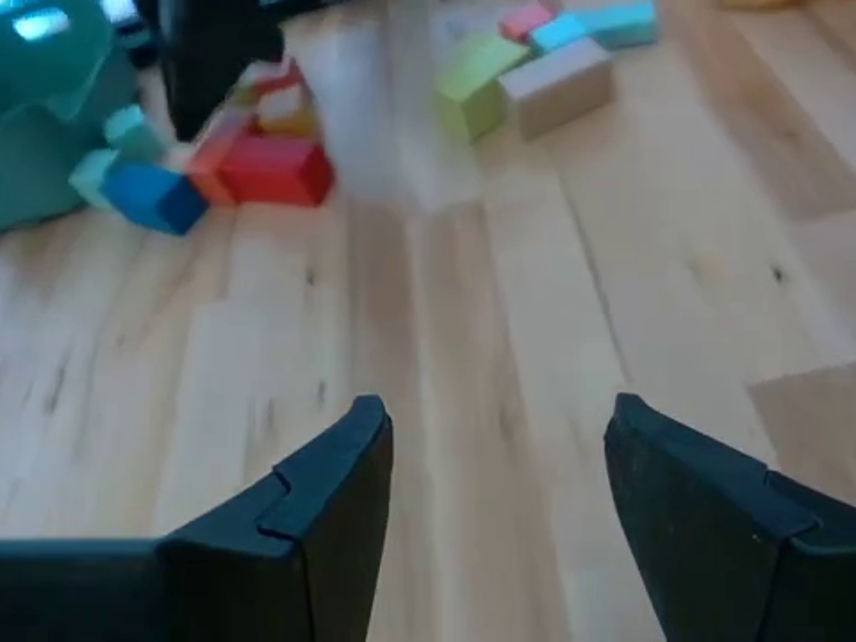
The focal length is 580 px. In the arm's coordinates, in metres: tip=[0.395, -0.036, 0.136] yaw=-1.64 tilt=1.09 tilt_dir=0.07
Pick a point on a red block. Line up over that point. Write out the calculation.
Red block: at (279, 168)
Where the gripper would land: (565, 610)
Error right in the picture: about -0.131 m
Error up in the picture: about 0.239 m
Picture right, in the arm's axes = (cos(yaw), sin(yaw)) = (cos(-1.64), sin(-1.64)) = (-0.069, -0.998)
Picture up, in the arm's axes = (-sin(yaw), cos(yaw)) = (0.998, -0.069)
Move = error right * picture right + error up * picture up = -0.131 * (-0.069, -0.998) + 0.239 * (0.998, -0.069) = (0.248, 0.114) m
Goal = tip + move = (0.395, -0.036) + (0.248, 0.114) = (0.643, 0.078) m
Distance to move = sqrt(0.248^2 + 0.114^2) = 0.273 m
Already lined up (within 0.02 m)? 0.273 >= 0.02, so no
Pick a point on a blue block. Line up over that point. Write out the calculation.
Blue block: at (156, 197)
Where the gripper would land: (565, 610)
Error right in the picture: about -0.214 m
Error up in the picture: about 0.237 m
Picture right, in the arm's axes = (cos(yaw), sin(yaw)) = (cos(-1.64), sin(-1.64)) = (-0.069, -0.998)
Picture up, in the arm's axes = (-sin(yaw), cos(yaw)) = (0.998, -0.069)
Move = error right * picture right + error up * picture up = -0.214 * (-0.069, -0.998) + 0.237 * (0.998, -0.069) = (0.251, 0.197) m
Goal = tip + move = (0.395, -0.036) + (0.251, 0.197) = (0.646, 0.161) m
Distance to move = sqrt(0.251^2 + 0.197^2) = 0.319 m
Already lined up (within 0.02 m)? 0.319 >= 0.02, so no
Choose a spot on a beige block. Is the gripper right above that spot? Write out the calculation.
Beige block: at (559, 86)
Where the gripper would land: (565, 610)
Error right in the picture: about 0.037 m
Error up in the picture: about 0.259 m
Picture right, in the arm's axes = (cos(yaw), sin(yaw)) = (cos(-1.64), sin(-1.64)) = (-0.069, -0.998)
Picture up, in the arm's axes = (-sin(yaw), cos(yaw)) = (0.998, -0.069)
Move = error right * picture right + error up * picture up = 0.037 * (-0.069, -0.998) + 0.259 * (0.998, -0.069) = (0.256, -0.055) m
Goal = tip + move = (0.395, -0.036) + (0.256, -0.055) = (0.651, -0.091) m
Distance to move = sqrt(0.256^2 + (-0.055)^2) = 0.262 m
Lined up (within 0.02 m)? 0.262 >= 0.02, so no
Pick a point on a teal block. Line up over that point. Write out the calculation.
Teal block: at (131, 136)
Where the gripper would land: (565, 610)
Error right in the picture: about -0.265 m
Error up in the picture: about 0.323 m
Picture right, in the arm's axes = (cos(yaw), sin(yaw)) = (cos(-1.64), sin(-1.64)) = (-0.069, -0.998)
Picture up, in the arm's axes = (-sin(yaw), cos(yaw)) = (0.998, -0.069)
Move = error right * picture right + error up * picture up = -0.265 * (-0.069, -0.998) + 0.323 * (0.998, -0.069) = (0.341, 0.242) m
Goal = tip + move = (0.395, -0.036) + (0.341, 0.242) = (0.736, 0.206) m
Distance to move = sqrt(0.341^2 + 0.242^2) = 0.418 m
Already lined up (within 0.02 m)? 0.418 >= 0.02, so no
